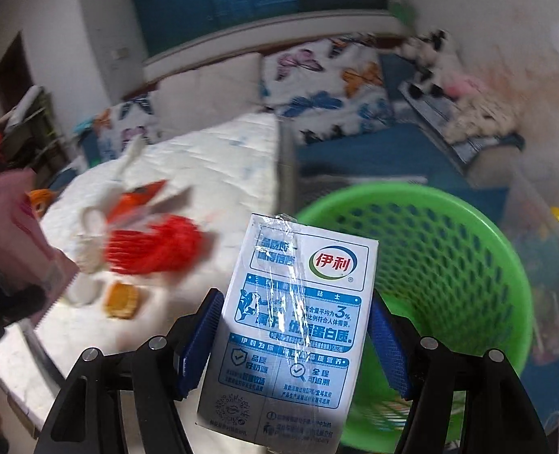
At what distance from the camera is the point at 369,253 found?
0.109 meters

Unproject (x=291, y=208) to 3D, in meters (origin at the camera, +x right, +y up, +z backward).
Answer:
(0.015, 0.024, -0.320)

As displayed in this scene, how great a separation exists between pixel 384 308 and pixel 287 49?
1.190 meters

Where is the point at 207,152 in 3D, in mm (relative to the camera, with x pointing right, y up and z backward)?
(-141, 144, -461)

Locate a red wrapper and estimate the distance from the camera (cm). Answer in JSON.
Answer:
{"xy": [152, 247], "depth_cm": 22.5}

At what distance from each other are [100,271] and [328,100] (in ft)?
3.404

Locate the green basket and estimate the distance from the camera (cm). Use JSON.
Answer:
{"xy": [445, 258], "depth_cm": 26.9}

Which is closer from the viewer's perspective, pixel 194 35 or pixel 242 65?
pixel 242 65

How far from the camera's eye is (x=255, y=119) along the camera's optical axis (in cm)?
53.7

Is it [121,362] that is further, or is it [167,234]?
[167,234]

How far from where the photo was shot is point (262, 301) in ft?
0.332

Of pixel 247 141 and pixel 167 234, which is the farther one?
pixel 247 141

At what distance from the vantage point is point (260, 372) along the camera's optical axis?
85 millimetres

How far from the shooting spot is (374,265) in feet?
0.348

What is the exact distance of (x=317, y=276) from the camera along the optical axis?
0.105 m

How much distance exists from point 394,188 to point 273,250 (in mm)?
204

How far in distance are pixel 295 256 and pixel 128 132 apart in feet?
4.688

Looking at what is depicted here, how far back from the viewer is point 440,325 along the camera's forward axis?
300 millimetres

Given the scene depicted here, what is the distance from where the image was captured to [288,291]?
0.337ft
